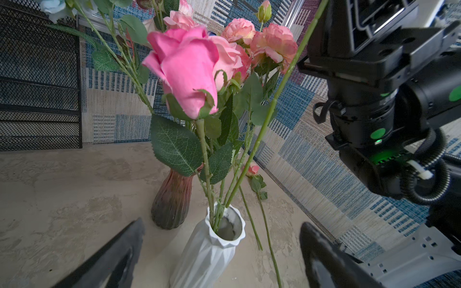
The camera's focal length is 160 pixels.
With fake shallow focus locked on the nearest part of the scene, which of the white vase at column 209, row 252 or the rose at column 181, row 60 would look crisper? the rose
If the photo is cropped starting at the upper edge, would the rose at column 181, row 60 be removed before the white vase at column 209, row 252? yes
